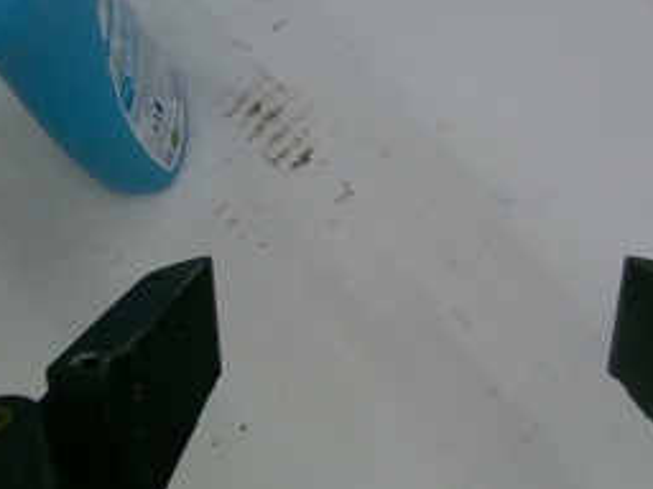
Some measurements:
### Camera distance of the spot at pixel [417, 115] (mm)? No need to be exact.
329 mm.

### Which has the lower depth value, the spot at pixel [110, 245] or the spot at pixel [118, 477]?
The spot at pixel [118, 477].

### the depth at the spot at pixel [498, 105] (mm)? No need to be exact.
325 mm.

